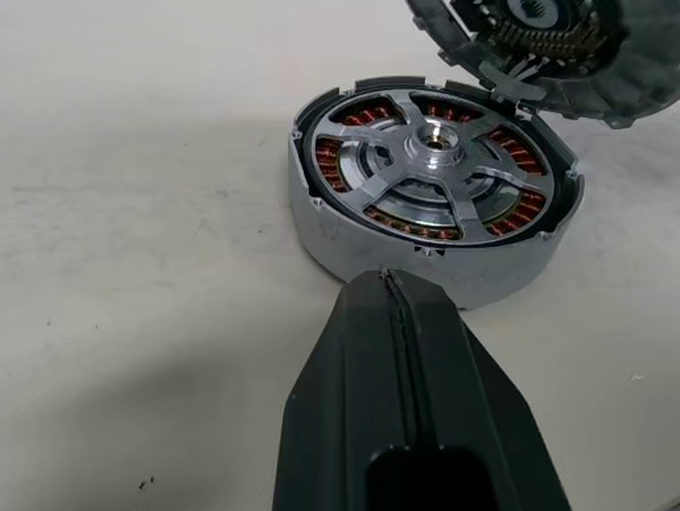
the point at (340,152) camera range: 167mm
the lid at (637,23) distance from viewpoint: 121mm
3D distance between the lid at (637,23) and the point at (604,170): 98mm
